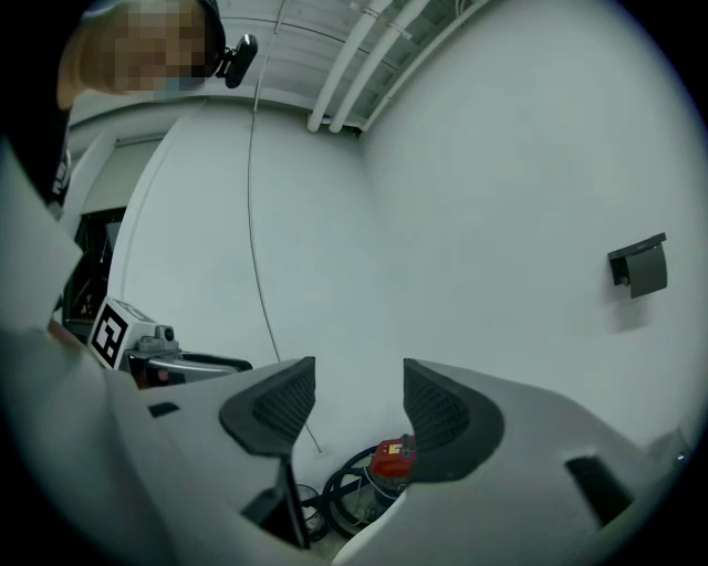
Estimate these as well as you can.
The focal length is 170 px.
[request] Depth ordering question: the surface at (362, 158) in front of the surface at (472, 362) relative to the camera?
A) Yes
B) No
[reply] B) No
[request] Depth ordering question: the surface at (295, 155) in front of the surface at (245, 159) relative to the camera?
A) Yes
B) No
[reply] B) No
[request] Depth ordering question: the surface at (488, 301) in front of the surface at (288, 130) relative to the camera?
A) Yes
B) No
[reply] A) Yes
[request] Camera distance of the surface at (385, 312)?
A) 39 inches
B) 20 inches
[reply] A) 39 inches
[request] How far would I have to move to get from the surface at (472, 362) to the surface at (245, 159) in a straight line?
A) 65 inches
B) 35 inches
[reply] A) 65 inches
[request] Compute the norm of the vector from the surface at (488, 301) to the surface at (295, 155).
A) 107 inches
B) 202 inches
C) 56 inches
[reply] C) 56 inches
